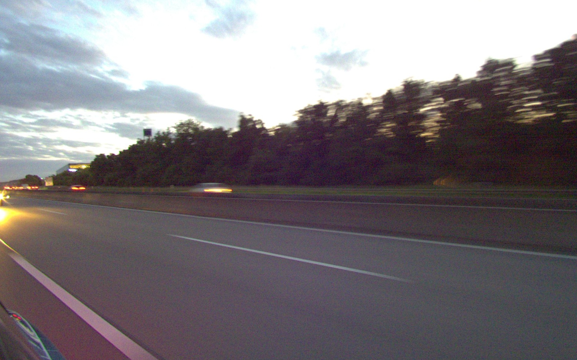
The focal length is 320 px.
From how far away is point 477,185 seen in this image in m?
25.7

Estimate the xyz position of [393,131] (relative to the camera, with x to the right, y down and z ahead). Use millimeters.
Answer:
(12315, -5534, 37073)

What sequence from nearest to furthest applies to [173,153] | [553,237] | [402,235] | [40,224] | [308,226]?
1. [553,237]
2. [402,235]
3. [308,226]
4. [40,224]
5. [173,153]

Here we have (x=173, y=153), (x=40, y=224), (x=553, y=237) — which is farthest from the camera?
(x=173, y=153)

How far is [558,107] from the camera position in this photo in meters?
25.8

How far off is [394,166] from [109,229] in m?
30.2

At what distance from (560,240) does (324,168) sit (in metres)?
38.1

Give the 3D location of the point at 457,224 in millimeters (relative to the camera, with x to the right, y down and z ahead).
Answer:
(4311, 1096, 8073)

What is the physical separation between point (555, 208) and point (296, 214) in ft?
23.9

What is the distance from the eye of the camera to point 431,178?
3204 centimetres

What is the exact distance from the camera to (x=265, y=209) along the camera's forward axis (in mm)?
12647

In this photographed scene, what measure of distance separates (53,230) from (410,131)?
34.4 m

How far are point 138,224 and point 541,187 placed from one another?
30.1 metres

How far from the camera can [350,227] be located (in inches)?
391

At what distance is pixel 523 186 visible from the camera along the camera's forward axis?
27637mm

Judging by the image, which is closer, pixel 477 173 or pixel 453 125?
pixel 477 173

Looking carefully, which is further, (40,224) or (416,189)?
(416,189)

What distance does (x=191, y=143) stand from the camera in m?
73.1

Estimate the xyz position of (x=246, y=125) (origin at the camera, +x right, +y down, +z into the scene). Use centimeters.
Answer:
(-810, -1020, 6018)

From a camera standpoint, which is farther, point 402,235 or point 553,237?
point 402,235

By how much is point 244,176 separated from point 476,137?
3391 centimetres

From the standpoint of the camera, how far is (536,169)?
27.6 metres

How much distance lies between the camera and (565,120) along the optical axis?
25429 mm
